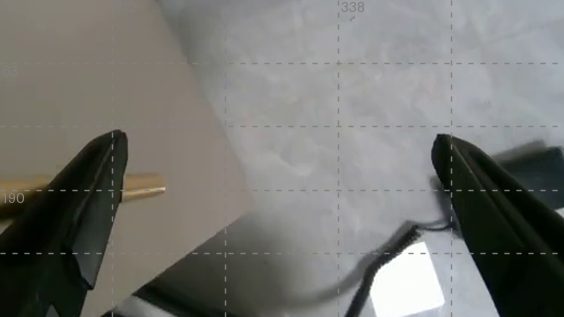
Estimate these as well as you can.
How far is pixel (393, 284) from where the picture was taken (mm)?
727 mm

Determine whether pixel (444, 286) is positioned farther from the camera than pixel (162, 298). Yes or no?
yes

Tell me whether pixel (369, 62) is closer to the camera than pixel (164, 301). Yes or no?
no

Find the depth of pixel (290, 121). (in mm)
753 mm

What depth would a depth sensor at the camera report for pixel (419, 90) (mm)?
737 mm

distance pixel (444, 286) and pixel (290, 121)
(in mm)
390 mm

